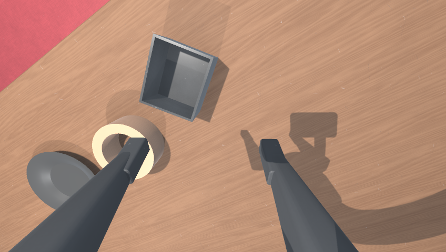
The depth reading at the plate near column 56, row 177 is 40.6 centimetres.
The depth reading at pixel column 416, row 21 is 25.7 centimetres.
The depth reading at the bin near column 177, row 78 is 30.8 centimetres.
